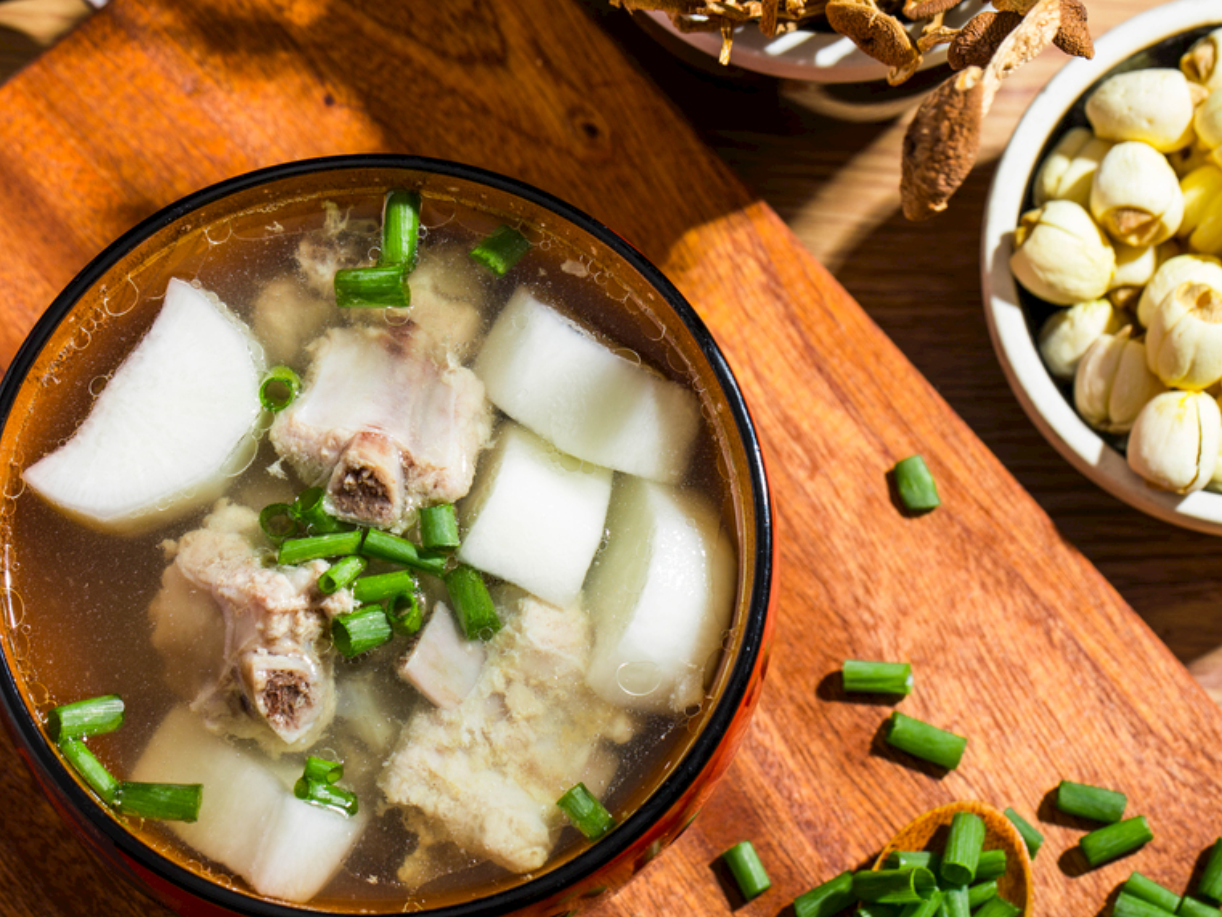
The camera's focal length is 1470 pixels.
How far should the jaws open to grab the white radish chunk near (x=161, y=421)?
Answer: 1.2 inches
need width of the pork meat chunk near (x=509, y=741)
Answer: 1.4 inches
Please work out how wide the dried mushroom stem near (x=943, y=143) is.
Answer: 0.5 inches
